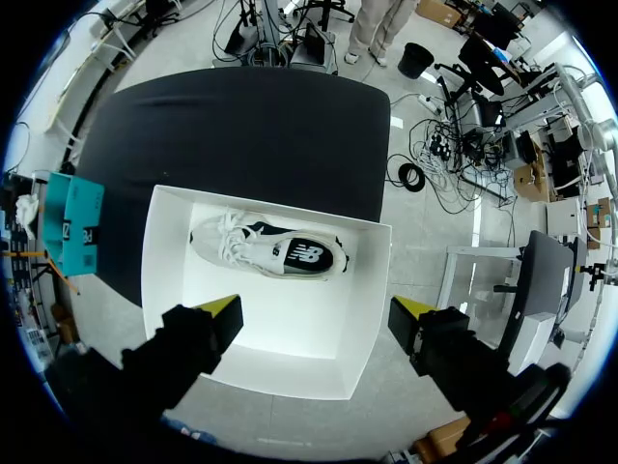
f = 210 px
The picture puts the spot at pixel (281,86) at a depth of 419 mm.
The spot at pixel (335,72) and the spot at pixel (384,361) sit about 2008 mm from each other.
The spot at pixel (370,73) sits 1259 mm from the camera.
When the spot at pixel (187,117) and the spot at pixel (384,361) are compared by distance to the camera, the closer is the spot at pixel (187,117).
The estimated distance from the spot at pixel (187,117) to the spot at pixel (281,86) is 258 mm.
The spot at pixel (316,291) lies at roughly 394 mm from the camera.
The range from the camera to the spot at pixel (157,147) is 392 mm.
